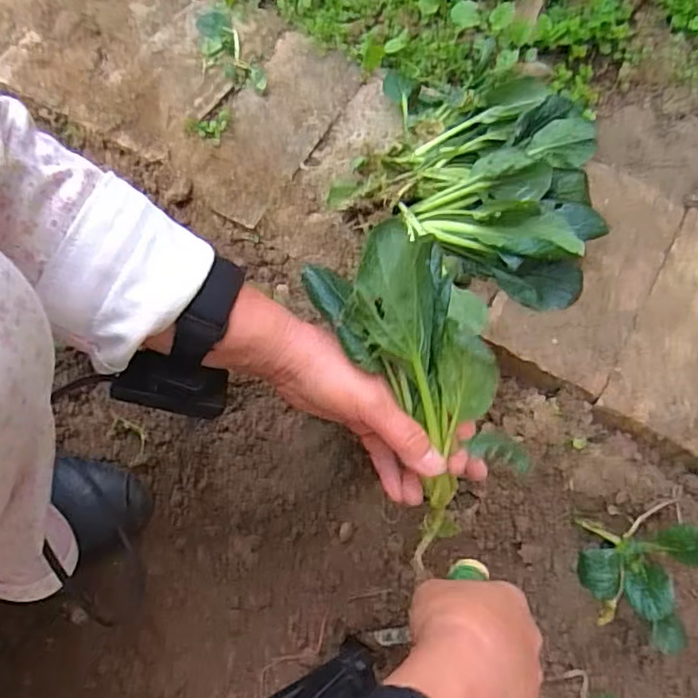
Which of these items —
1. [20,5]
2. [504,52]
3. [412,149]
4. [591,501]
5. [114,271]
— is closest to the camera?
[114,271]

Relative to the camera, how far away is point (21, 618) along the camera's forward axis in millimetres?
480

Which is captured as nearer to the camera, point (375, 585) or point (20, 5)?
point (375, 585)

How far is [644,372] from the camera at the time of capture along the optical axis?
19.34 inches

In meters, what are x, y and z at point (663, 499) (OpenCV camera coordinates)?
(0.255, 0.122, 0.474)

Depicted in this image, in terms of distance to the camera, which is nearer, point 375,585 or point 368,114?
point 375,585

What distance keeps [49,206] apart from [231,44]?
44.0 cm

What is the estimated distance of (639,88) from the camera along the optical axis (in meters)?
0.631

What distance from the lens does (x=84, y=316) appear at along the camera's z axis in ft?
1.038

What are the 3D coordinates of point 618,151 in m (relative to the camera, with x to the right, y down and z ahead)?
(0.273, -0.199, 0.598)

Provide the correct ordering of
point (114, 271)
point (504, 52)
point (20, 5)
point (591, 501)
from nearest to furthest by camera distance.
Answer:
point (114, 271) < point (591, 501) < point (504, 52) < point (20, 5)

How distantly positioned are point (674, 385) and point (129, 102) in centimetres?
58.5

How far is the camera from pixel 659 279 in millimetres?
530

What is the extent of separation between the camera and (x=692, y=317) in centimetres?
51.1

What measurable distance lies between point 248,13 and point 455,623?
26.19 inches

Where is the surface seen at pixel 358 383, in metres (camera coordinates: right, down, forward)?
(0.006, 0.021, 0.345)

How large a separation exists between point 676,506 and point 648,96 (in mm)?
429

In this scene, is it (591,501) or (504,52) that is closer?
(591,501)

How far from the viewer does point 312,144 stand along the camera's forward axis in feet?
1.990

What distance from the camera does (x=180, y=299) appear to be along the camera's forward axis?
1.057 ft

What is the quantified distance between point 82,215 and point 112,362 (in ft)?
0.272

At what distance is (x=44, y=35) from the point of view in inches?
25.65

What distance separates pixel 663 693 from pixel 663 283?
1.113 ft
